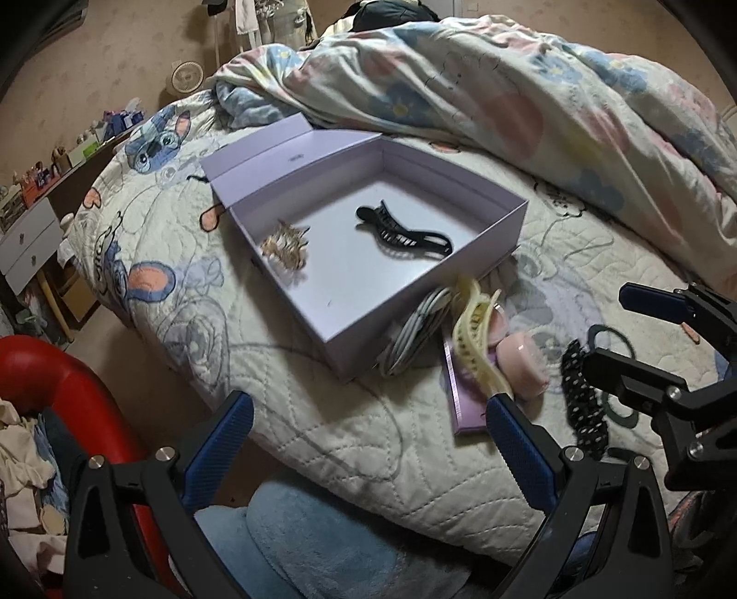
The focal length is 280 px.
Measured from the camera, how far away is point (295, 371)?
0.203 meters

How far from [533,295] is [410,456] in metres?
0.188

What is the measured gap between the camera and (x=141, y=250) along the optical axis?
297 mm

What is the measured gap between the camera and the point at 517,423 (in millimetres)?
83

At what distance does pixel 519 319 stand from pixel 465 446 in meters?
0.125

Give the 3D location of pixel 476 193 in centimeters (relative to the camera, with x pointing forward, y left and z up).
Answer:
(26.7, -11.6, 12.6)

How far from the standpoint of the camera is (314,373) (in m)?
0.203

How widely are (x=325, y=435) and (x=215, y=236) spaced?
27.8cm

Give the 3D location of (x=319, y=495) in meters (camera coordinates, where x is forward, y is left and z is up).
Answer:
(0.180, 0.036, -0.138)

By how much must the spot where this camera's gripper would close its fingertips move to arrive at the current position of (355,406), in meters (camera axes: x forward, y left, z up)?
(0.058, 0.008, -0.031)

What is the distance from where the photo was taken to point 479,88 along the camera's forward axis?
1.105 feet

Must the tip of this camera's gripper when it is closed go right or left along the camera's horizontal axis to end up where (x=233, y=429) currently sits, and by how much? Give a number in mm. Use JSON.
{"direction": "left", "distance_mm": 48}

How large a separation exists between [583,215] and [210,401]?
1.685 ft

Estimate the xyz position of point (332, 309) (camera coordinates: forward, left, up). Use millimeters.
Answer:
(241, 30, 2)

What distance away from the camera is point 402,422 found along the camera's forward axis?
0.592 ft

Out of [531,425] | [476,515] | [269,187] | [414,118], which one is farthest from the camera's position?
[414,118]

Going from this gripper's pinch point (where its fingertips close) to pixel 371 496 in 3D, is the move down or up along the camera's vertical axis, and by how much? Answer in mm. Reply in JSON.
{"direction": "down", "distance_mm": 87}

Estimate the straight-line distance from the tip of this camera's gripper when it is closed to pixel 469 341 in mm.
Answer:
78

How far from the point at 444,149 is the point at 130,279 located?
0.513 metres

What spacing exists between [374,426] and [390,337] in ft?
0.201

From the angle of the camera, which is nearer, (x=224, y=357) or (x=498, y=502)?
(x=498, y=502)

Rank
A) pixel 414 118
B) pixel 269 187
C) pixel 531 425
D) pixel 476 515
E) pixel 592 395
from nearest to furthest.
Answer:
pixel 531 425 → pixel 476 515 → pixel 592 395 → pixel 269 187 → pixel 414 118

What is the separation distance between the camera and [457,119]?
381mm

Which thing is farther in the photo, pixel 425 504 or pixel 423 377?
pixel 423 377

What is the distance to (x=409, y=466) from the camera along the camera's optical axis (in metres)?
0.162

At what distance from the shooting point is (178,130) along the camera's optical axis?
0.528 m
